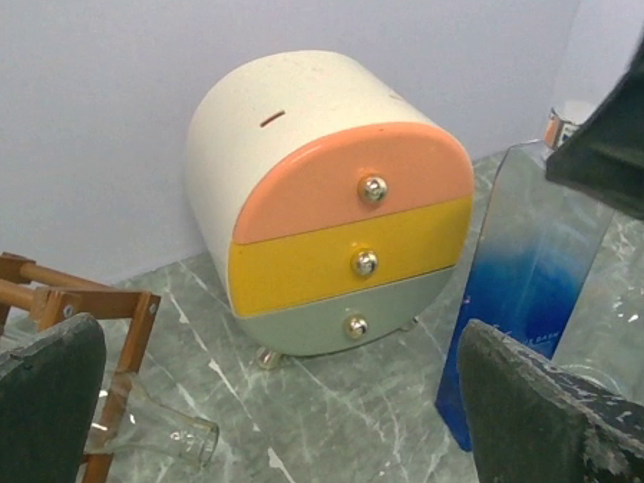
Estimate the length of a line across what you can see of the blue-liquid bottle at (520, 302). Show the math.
Physical size ≈ 7.5 cm
Edges: (468, 281), (566, 321)
Size in pixels = √((566 - 468)² + (321 - 281)²) = 106 px
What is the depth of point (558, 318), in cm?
44.9
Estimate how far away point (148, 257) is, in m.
0.711
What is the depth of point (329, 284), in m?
0.539
